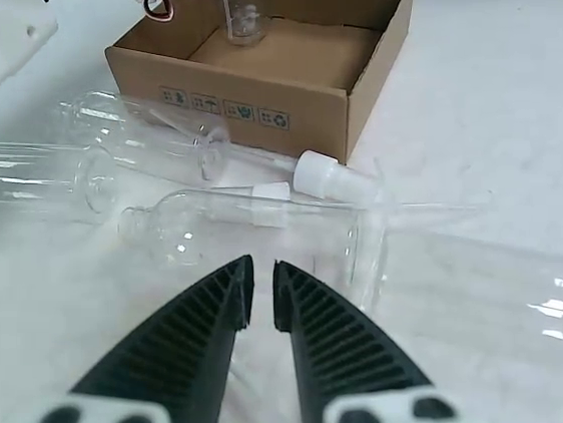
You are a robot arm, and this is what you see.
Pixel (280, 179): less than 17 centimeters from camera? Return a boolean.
false

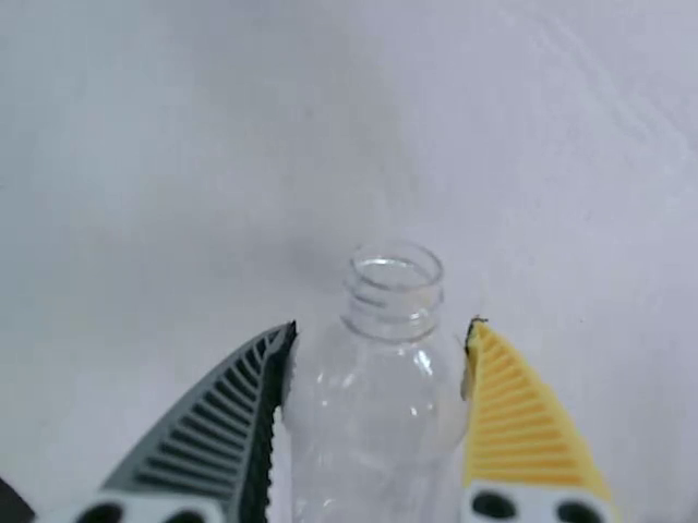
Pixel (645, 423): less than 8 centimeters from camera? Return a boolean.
false

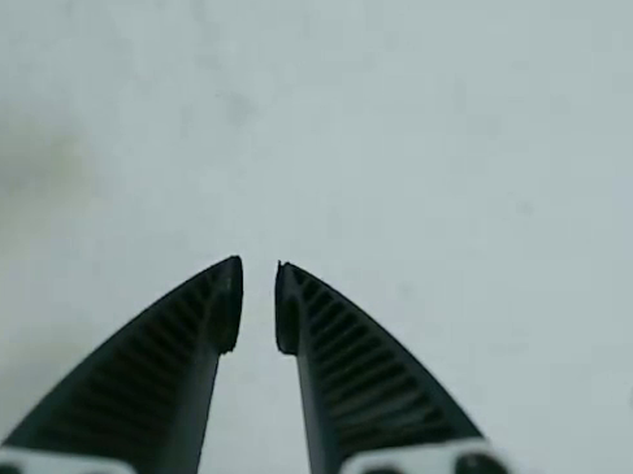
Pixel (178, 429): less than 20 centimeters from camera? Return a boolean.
true

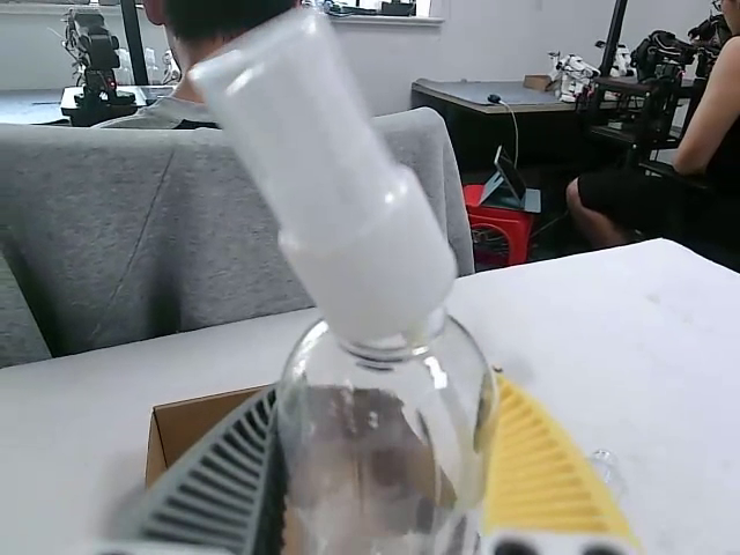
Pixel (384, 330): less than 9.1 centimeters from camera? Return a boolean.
false

